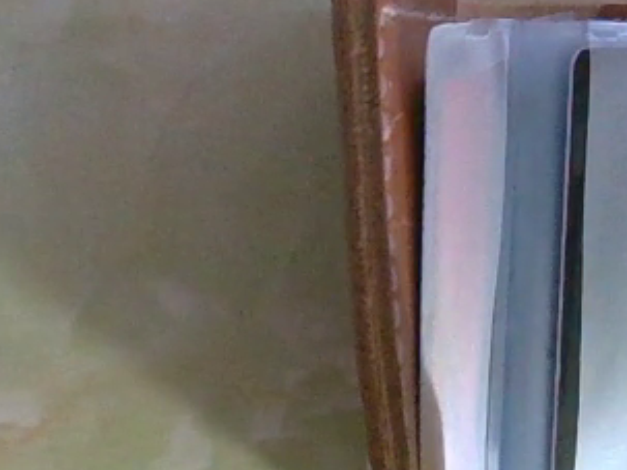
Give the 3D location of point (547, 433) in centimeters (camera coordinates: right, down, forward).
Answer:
(3.8, 3.2, 12.7)

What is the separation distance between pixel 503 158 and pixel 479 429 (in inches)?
1.52

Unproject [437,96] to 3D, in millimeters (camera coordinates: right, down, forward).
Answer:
(13, -15, 86)

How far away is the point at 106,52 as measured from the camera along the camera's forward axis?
0.099 metres

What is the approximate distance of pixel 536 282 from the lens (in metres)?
0.119

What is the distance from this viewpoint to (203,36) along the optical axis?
0.342 ft

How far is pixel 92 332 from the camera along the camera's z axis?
104 mm

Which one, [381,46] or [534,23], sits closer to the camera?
[381,46]

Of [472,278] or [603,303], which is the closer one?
[472,278]

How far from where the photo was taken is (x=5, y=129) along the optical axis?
9.5 cm

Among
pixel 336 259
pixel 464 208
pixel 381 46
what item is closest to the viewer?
pixel 381 46

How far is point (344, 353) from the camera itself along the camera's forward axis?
12.4 centimetres

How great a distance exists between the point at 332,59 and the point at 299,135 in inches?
0.46

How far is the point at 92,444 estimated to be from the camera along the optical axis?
10.6 centimetres

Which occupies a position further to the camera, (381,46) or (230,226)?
(230,226)

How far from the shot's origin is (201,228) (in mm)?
109

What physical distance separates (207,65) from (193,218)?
0.020 metres

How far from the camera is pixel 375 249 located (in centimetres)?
7.3

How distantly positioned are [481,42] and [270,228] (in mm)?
38

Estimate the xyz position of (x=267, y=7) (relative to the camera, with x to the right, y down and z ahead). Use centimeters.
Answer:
(-0.6, -3.0, 10.8)

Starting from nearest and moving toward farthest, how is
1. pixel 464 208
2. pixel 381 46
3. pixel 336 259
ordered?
pixel 381 46 < pixel 464 208 < pixel 336 259

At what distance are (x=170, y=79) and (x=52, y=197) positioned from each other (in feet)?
0.066

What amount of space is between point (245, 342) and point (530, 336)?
42 mm
